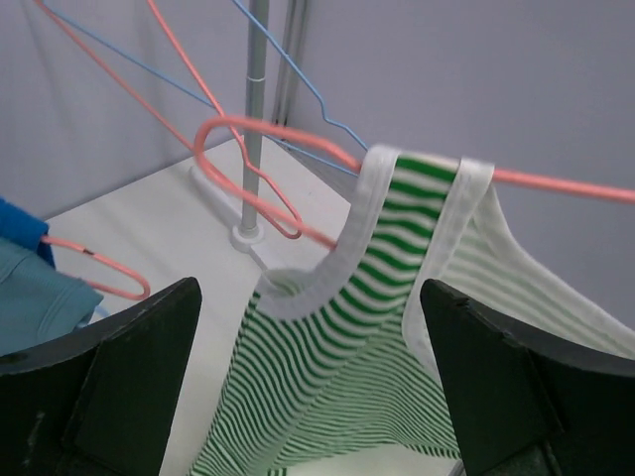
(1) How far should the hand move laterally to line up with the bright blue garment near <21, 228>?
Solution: 178 millimetres left.
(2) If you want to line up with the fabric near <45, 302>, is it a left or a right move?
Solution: Left.
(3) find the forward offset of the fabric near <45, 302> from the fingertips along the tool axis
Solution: 46 millimetres.
